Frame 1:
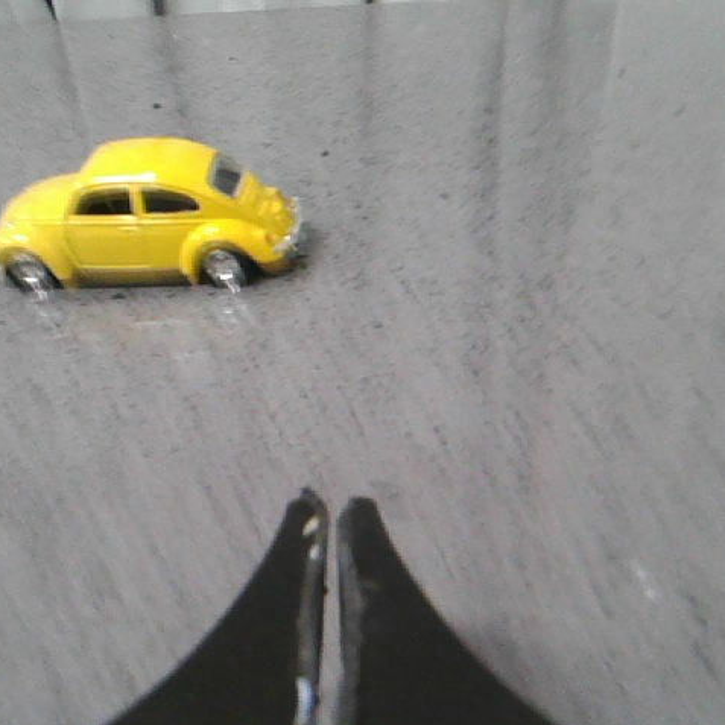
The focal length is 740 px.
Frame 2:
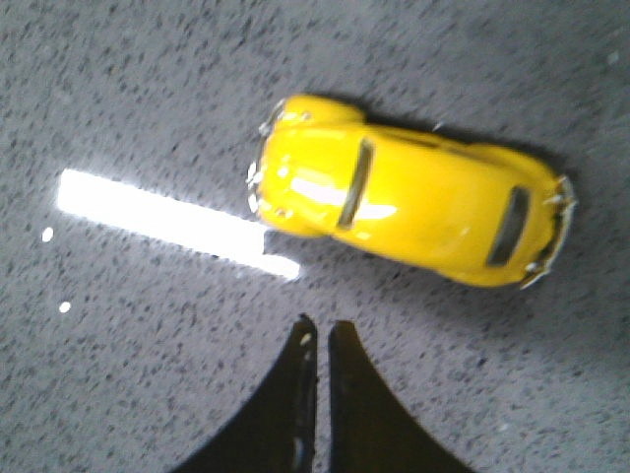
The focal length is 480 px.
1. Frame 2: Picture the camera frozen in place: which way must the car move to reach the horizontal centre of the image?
left
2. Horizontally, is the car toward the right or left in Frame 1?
left
